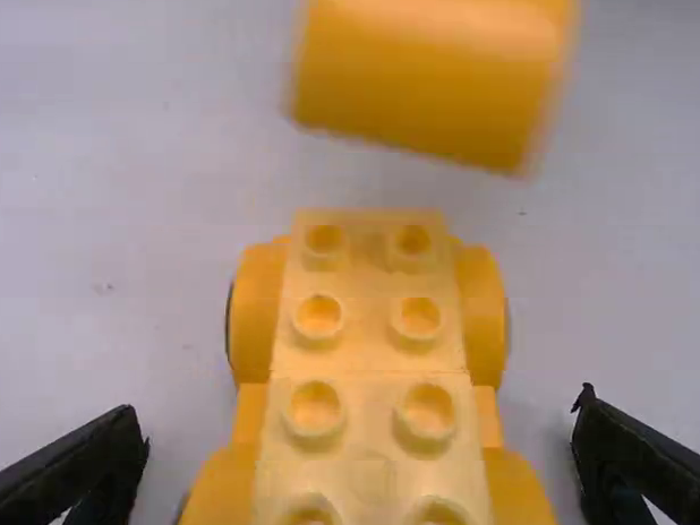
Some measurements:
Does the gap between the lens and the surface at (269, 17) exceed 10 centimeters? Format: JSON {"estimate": true}
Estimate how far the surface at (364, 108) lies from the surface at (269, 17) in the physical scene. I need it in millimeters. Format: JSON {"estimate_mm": 224}
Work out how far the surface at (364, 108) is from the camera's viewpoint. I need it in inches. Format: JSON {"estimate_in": 2.5}
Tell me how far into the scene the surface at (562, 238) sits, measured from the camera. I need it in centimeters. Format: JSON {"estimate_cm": 14.2}
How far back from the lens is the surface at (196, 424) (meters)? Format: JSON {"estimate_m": 0.106}
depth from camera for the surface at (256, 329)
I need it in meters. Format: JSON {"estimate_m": 0.087}
